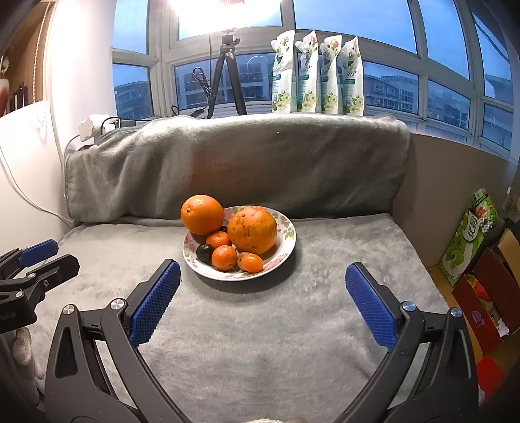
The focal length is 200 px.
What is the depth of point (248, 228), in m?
0.28
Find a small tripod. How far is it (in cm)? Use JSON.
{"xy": [235, 75], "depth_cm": 35.1}
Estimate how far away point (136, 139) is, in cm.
32.2
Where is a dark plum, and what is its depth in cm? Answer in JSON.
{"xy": [204, 253], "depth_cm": 27.5}
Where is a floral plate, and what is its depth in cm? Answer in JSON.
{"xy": [286, 247], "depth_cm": 28.7}
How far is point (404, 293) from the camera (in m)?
0.21
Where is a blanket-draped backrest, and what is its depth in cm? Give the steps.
Pixel: (240, 163)
Opposite edges: (235, 115), (238, 205)
Size in pixels = √((238 − 235)² + (205 − 115)²) = 90 px
Physical size ≈ 16.6 cm
Depth = focal length × physical size ÷ size in pixels = 200 × 16.6 ÷ 90 = 36.9 cm
